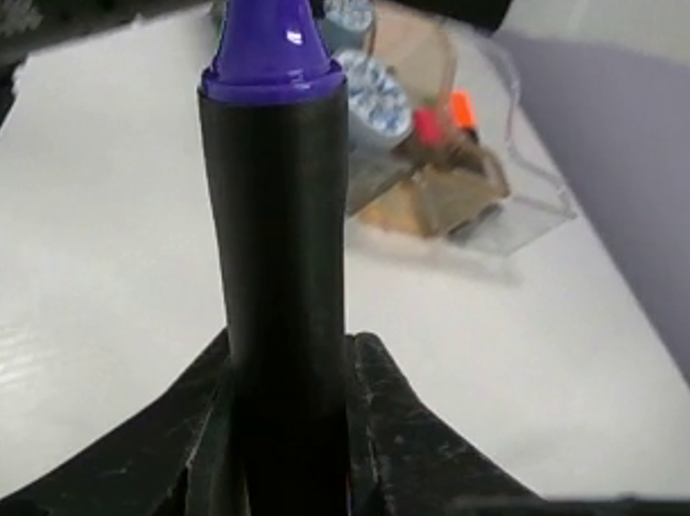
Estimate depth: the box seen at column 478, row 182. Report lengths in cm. It's roughly 55.6 cm from the lens.
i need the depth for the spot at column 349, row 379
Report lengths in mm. Around 116 mm.
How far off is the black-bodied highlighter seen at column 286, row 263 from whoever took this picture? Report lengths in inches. Around 3.8 in.
